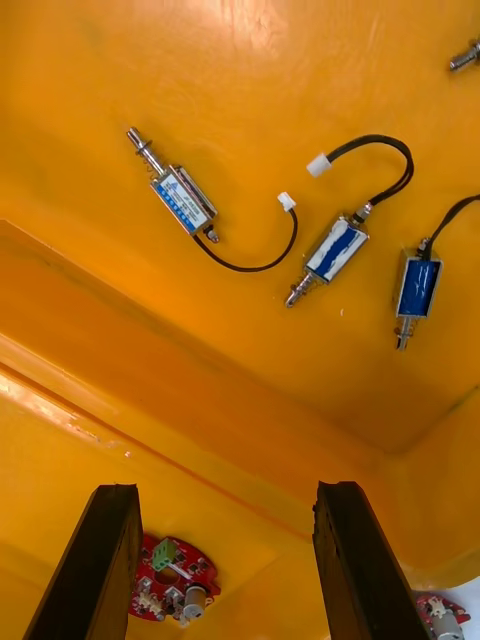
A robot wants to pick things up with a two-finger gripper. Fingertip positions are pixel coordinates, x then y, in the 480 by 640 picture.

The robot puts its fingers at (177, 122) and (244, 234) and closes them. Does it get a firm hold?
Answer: No

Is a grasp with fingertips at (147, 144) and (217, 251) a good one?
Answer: Yes

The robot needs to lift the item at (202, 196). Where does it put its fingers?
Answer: [[159, 221], [218, 172]]

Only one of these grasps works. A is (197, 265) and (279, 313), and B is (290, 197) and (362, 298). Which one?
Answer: B

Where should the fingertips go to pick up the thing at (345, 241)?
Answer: [[308, 210], [374, 257]]

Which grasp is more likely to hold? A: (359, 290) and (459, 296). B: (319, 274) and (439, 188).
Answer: A

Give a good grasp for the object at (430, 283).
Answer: [[368, 293], [448, 297]]

